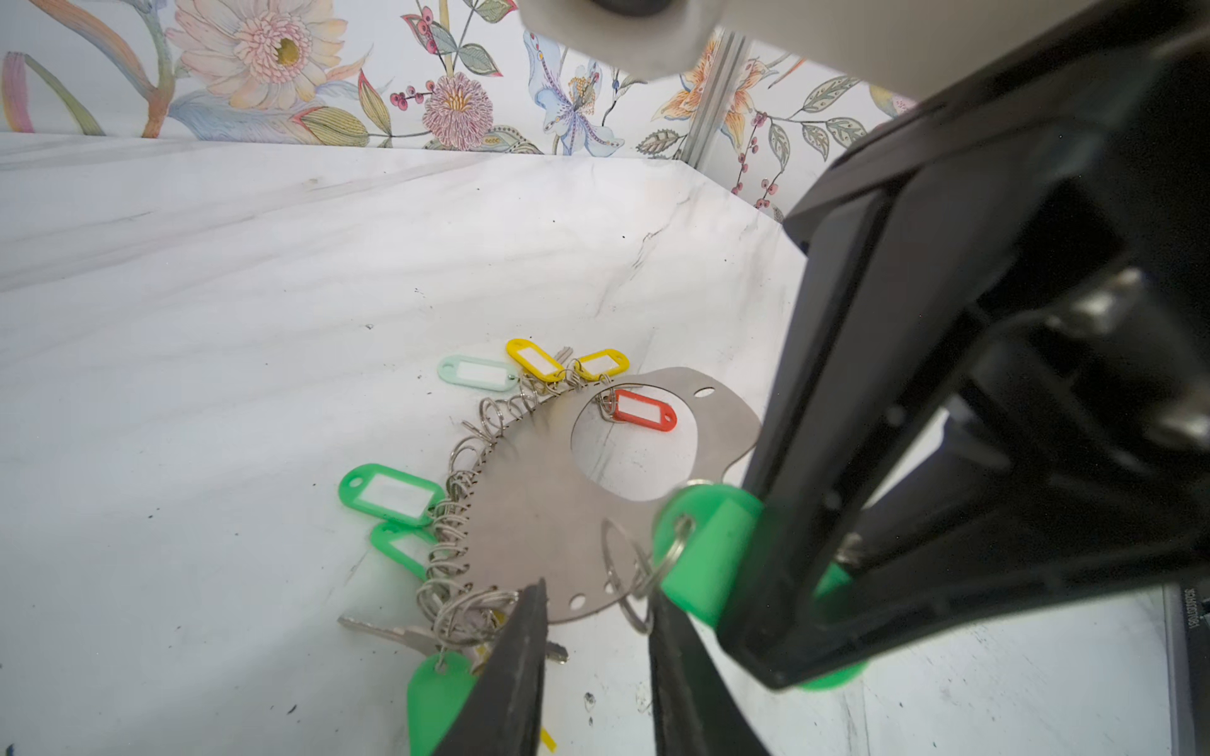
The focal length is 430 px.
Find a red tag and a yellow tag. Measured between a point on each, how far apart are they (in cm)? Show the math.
Red tag: pixel (636, 407), depth: about 27.9 cm
Yellow tag: pixel (523, 350), depth: about 28.5 cm
Gap in the image plane: about 8.3 cm
Depth gap = 28.5 - 27.9 = 0.6 cm
Distance = sqrt(gap in the image plane^2 + depth gap^2) = sqrt(8.3^2 + 0.6^2) = 8.3 cm
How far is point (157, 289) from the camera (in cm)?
24.7
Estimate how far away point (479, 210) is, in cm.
42.8
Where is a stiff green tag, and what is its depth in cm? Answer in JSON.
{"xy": [401, 542], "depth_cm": 18.5}
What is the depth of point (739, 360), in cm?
36.1
